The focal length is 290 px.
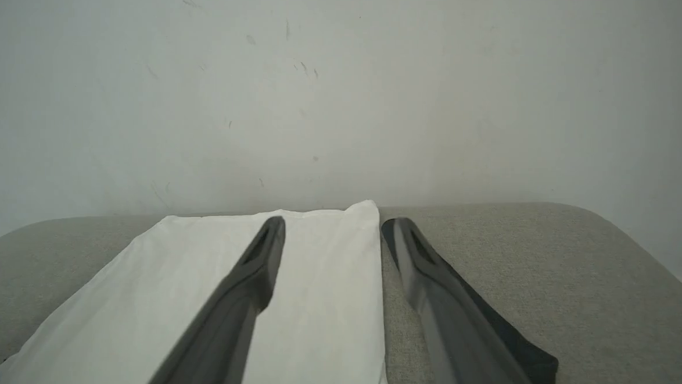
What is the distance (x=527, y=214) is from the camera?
1.320 feet

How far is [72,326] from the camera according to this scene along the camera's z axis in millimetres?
284

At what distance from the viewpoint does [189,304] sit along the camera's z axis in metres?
0.297

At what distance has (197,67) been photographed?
1.609 feet

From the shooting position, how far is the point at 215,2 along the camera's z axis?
0.434 m

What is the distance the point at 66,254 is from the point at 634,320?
699 mm

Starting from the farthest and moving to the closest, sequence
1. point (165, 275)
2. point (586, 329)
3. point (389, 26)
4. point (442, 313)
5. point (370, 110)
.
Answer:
point (370, 110) > point (389, 26) > point (165, 275) > point (586, 329) > point (442, 313)

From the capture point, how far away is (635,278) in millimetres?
284

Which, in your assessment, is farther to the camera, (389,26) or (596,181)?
(596,181)

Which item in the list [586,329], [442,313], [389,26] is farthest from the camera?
[389,26]

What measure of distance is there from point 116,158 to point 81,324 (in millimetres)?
458

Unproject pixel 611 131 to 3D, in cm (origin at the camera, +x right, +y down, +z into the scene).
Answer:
(44.1, -9.9, 45.3)

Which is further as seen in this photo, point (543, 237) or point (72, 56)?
point (72, 56)

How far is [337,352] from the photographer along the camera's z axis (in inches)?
9.25

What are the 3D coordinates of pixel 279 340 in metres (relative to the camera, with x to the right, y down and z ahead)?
(-0.055, 0.130, 0.251)

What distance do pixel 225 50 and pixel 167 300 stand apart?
1.277 ft

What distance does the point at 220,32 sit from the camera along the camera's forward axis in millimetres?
456

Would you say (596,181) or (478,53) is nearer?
(478,53)

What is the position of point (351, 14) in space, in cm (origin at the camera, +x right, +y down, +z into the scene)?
(1.5, -26.4, 42.0)

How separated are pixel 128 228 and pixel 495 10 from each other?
0.670 metres

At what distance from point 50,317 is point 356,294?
332 mm

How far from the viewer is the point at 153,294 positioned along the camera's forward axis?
0.313 m

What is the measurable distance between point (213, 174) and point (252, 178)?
0.286ft
